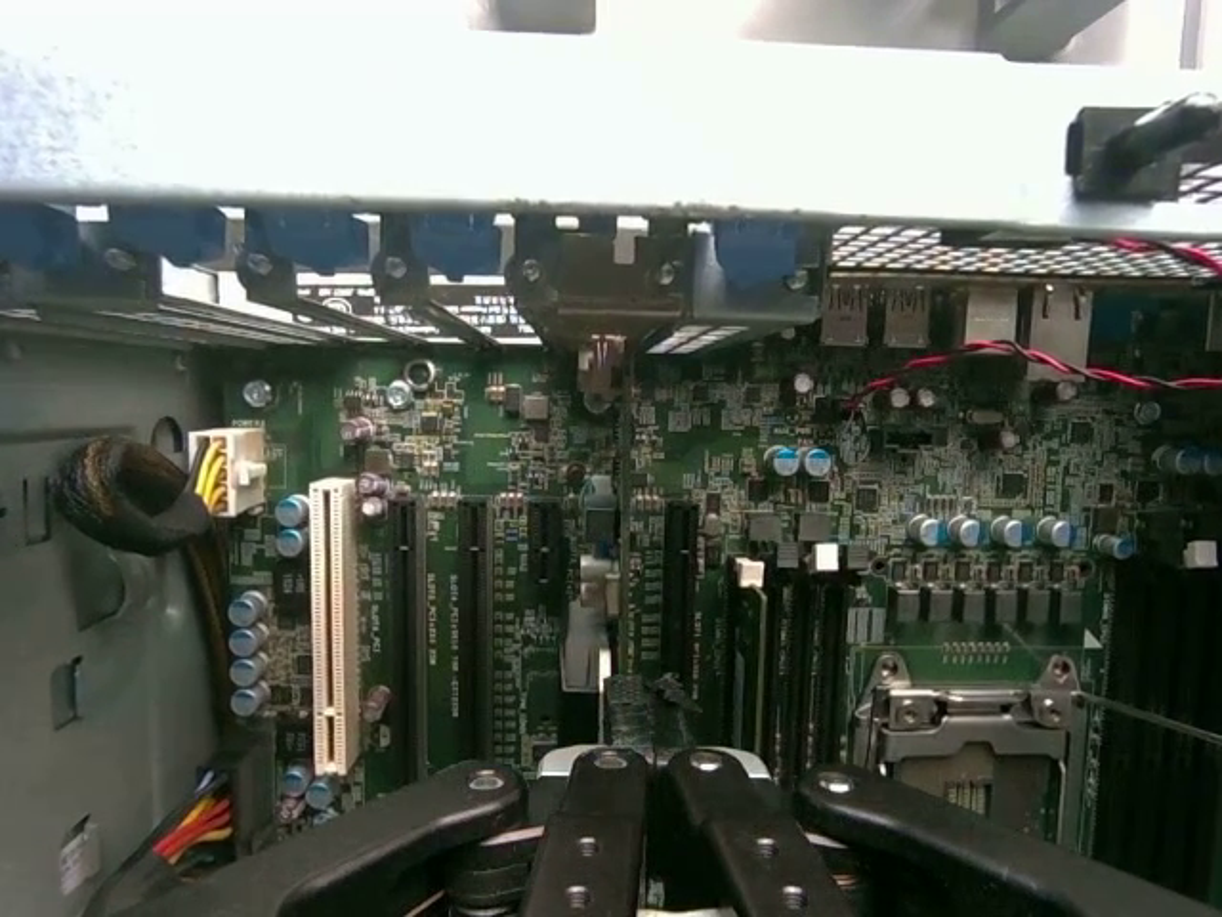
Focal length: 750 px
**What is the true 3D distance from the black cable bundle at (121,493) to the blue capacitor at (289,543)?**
Approximately 58 mm.

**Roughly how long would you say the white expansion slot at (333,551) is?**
Maybe 86 mm.

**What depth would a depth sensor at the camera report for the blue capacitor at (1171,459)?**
It's 229 mm away.

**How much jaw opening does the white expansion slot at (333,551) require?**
It's about 13 mm across.

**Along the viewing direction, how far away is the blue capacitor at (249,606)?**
About 220 mm.

